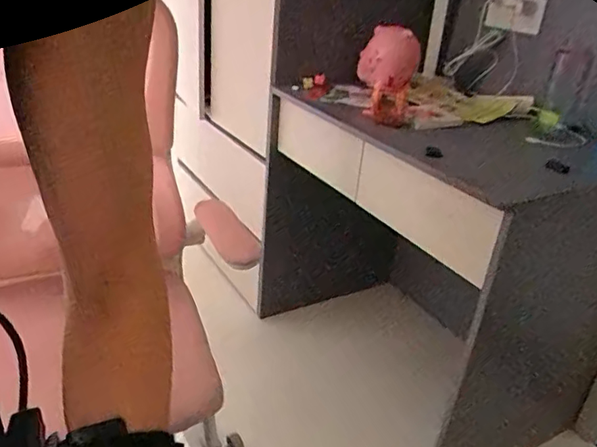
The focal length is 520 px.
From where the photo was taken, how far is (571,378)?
970mm

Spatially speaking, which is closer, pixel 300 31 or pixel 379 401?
pixel 379 401

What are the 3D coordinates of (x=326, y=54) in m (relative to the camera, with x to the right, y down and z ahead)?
(0.082, -0.497, 1.529)

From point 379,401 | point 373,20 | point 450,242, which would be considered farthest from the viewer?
point 373,20

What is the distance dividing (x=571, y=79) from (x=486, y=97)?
42.4 centimetres

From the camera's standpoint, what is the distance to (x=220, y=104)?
162.0 cm

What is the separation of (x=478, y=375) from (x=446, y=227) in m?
0.34

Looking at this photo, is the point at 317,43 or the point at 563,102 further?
the point at 317,43

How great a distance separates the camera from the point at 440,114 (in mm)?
1388

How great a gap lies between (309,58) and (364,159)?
0.47m

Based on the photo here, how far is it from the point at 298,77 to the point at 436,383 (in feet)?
2.95

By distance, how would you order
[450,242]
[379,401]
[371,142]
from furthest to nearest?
[379,401], [371,142], [450,242]

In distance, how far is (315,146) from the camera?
1.38 m

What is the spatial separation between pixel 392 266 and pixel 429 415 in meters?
0.35

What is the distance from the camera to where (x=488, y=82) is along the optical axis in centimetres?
162.3

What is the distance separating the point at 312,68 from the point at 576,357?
100.9 centimetres

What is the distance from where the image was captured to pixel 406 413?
48.78 inches

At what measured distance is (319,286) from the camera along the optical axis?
1512mm

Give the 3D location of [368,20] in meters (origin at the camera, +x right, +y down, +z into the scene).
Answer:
(0.201, -0.583, 1.492)

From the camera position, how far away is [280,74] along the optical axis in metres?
1.50

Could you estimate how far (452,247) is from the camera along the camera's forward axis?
99.2 centimetres

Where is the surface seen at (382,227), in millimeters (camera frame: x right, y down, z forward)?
(195, 8, 1203)
